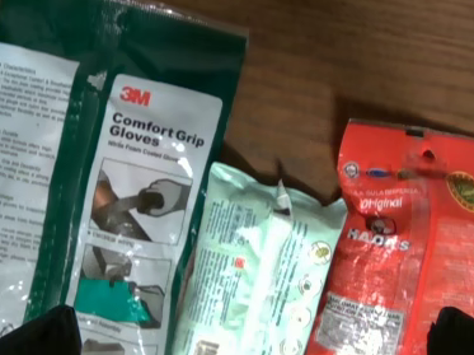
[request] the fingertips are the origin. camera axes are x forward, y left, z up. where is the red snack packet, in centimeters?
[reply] (13.7, -9.8, 3.7)
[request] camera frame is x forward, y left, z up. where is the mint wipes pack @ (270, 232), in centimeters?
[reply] (22.3, -0.9, -2.6)
